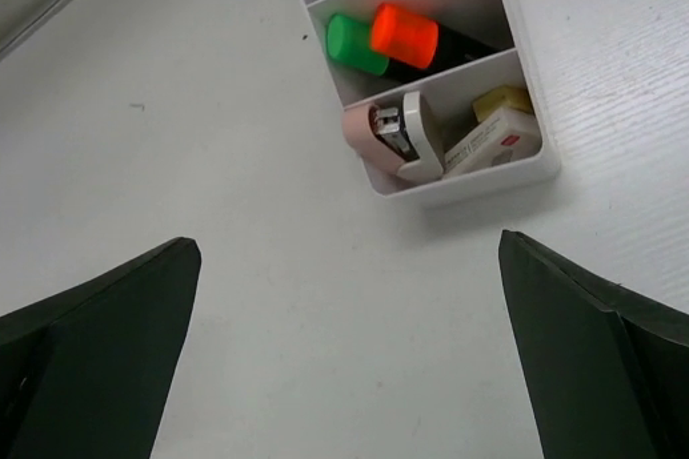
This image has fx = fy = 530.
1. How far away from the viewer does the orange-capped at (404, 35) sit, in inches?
10.7 inches
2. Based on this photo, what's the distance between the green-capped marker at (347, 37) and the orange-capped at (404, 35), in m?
0.030 metres
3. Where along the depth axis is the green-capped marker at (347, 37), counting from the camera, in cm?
26.7 centimetres
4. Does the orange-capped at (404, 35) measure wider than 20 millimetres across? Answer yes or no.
yes
